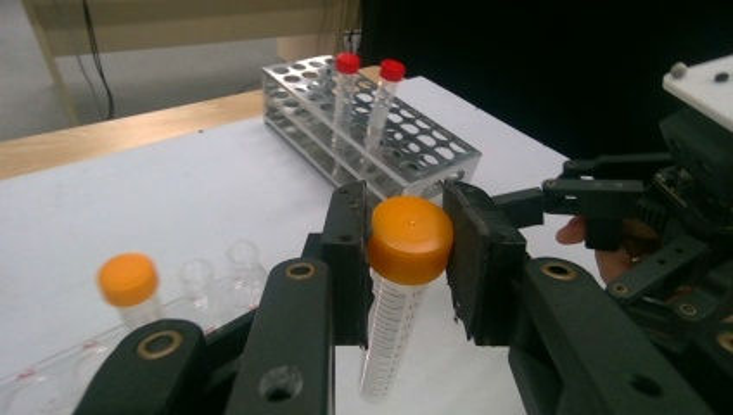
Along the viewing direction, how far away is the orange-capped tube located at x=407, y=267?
I'd estimate 9.3 centimeters.
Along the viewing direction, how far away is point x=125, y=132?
I'd estimate 44.5 centimeters.
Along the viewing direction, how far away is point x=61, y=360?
I'd estimate 22.8 centimeters.
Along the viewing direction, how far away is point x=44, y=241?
I'd estimate 29.4 centimeters.
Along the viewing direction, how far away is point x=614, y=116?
I'd estimate 89.9 centimeters.
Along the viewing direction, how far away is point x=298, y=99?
I'd estimate 39.0 centimeters.
